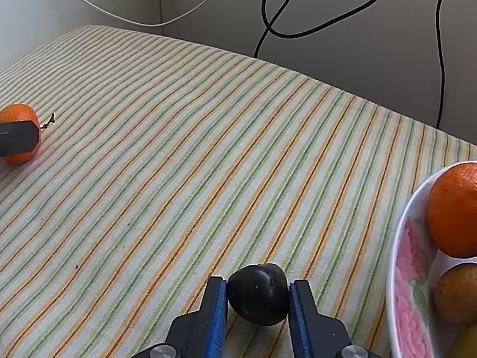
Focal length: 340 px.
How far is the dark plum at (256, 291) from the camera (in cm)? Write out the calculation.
Actual size ≈ 2.2 cm
Edge pixels: (254, 264), (260, 325)
Size in the image = √((260 − 254)² + (325 − 264)²) = 61 px
Depth = focal length × actual size / size in the image = 340 × 2.2 / 61 = 12.3 cm
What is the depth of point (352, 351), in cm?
7.8
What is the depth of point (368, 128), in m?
0.218
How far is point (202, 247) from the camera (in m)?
0.154
